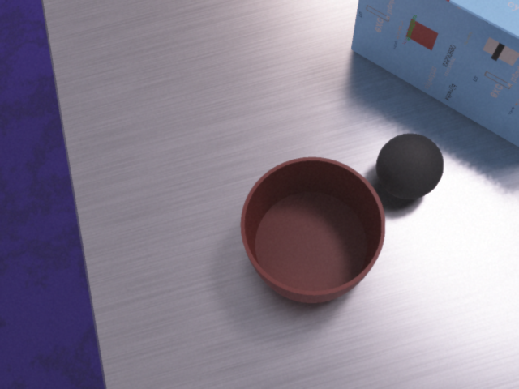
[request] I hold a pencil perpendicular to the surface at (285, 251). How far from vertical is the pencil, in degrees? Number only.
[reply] 0
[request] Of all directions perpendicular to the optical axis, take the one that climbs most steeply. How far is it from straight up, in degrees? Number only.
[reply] 69
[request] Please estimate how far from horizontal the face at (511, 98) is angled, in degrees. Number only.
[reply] 90
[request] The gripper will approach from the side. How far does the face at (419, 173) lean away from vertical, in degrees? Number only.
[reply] 54
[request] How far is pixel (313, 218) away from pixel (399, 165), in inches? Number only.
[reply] 3
